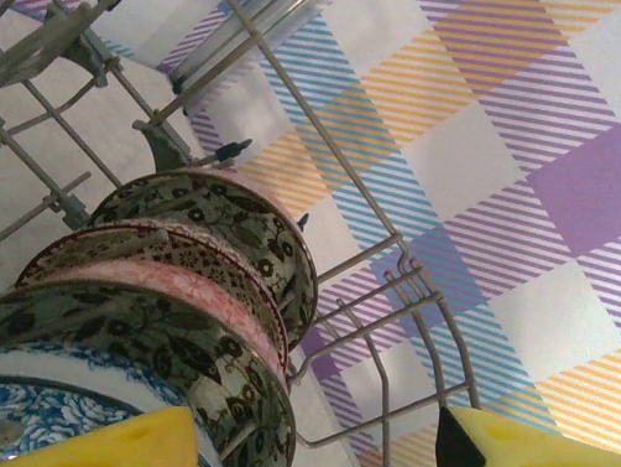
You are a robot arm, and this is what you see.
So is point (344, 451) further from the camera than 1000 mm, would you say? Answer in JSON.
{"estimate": false}
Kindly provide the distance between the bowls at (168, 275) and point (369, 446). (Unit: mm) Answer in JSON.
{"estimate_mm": 436}
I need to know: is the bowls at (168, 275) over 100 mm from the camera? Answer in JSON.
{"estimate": true}
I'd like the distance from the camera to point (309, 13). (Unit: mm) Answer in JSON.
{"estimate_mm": 535}
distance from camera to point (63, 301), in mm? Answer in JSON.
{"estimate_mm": 141}
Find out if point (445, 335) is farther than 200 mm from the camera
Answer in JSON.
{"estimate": true}
